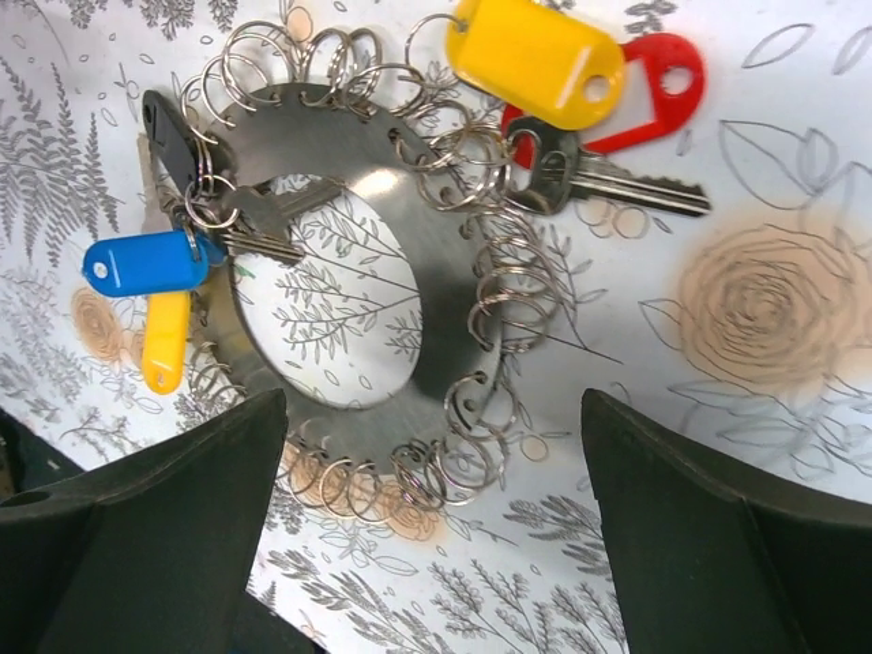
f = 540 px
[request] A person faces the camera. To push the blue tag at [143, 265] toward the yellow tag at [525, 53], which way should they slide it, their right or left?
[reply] left
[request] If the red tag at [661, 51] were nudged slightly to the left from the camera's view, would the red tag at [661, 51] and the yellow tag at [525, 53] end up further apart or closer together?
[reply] closer together
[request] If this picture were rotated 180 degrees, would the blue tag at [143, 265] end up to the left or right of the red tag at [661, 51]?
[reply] right
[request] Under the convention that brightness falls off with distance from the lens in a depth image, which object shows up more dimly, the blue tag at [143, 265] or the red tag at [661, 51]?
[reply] the blue tag
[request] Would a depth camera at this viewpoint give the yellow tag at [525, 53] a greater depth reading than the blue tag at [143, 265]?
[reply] no
